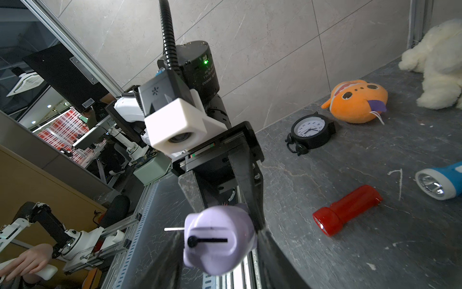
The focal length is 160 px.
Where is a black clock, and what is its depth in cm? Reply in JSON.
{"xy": [313, 128], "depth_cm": 48.4}
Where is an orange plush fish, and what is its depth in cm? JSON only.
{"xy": [356, 102], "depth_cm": 39.8}
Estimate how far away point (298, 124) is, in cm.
52.6
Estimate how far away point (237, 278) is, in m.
0.363
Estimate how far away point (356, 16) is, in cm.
53.4
